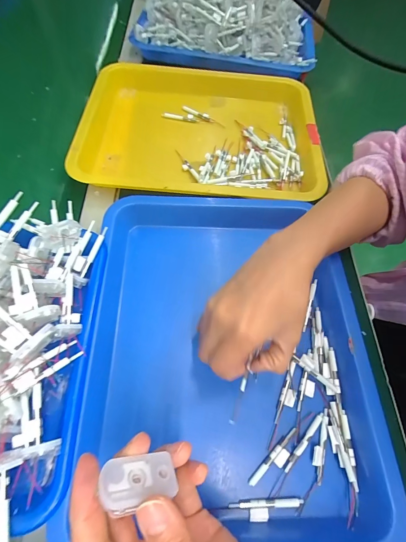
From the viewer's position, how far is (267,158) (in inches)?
16.09

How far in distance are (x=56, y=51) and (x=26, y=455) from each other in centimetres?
114.3

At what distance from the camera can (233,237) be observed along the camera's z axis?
0.362m

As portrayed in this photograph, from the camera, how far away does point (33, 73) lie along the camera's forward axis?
0.936m

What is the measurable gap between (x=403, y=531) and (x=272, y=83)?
56.2 centimetres

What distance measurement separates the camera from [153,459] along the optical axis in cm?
14.8

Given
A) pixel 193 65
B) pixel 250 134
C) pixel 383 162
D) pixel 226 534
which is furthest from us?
pixel 193 65

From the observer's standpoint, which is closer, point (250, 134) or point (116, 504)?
point (116, 504)

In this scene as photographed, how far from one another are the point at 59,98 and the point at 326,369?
1193 millimetres

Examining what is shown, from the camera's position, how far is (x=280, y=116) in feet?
1.607

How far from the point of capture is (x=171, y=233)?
1.167ft

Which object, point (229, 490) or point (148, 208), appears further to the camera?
point (148, 208)

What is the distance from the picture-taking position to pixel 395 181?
287mm

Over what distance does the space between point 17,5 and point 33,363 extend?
3.369ft

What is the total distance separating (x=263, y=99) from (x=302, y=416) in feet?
1.578

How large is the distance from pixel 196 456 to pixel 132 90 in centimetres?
53.0

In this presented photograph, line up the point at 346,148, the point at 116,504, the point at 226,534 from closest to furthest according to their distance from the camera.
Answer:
the point at 116,504, the point at 226,534, the point at 346,148

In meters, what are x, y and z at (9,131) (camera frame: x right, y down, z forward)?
(-0.683, -0.493, 1.020)

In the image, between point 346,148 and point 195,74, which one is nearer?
point 195,74

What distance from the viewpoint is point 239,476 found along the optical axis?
0.787 ft

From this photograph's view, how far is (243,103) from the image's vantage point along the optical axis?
0.491 metres

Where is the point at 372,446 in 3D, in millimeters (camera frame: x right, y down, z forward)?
(144, 149, 243)

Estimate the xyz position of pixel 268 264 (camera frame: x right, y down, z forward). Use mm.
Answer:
(53, -6, 231)
